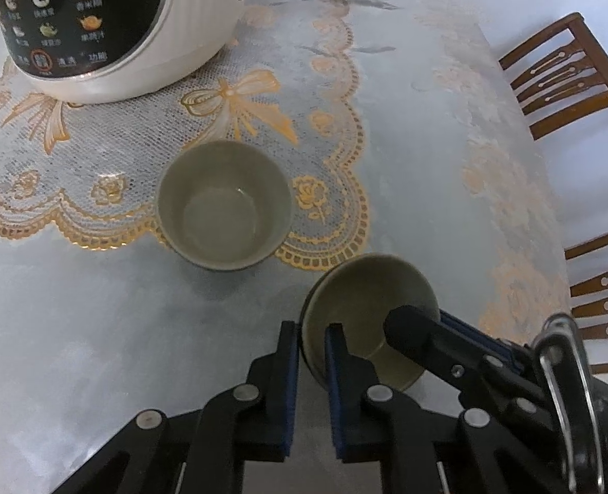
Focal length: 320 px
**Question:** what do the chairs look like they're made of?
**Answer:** they look like they're made of wood.

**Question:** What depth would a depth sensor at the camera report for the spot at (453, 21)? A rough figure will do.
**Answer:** 339 mm.

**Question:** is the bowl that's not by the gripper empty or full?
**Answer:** it's empty

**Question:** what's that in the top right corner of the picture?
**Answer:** it's a brown chair with a slatted back.

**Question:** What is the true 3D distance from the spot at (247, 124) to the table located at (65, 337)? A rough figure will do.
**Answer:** 156 mm.

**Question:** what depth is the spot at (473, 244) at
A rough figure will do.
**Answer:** 210 mm.

